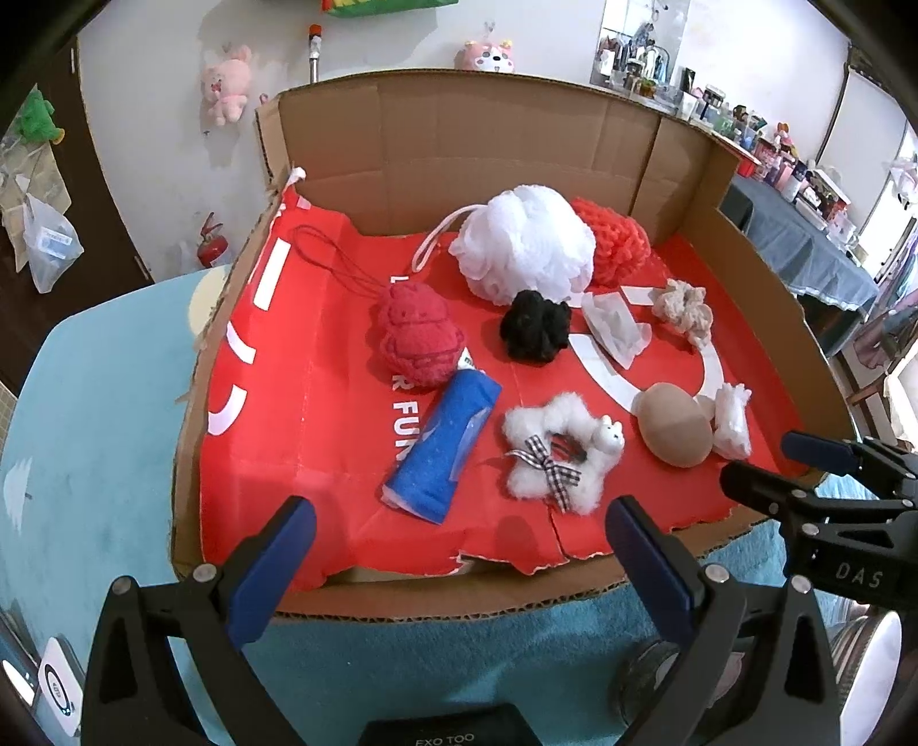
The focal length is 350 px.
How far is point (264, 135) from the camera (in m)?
0.15
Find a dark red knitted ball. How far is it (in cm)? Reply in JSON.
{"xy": [623, 244], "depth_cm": 21.2}
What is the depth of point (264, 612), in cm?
6.6
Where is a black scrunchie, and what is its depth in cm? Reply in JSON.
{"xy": [537, 325], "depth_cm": 18.1}
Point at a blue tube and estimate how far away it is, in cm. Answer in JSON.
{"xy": [422, 485], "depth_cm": 14.6}
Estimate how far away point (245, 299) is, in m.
0.15
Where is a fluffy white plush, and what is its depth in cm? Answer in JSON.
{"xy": [566, 415], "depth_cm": 17.0}
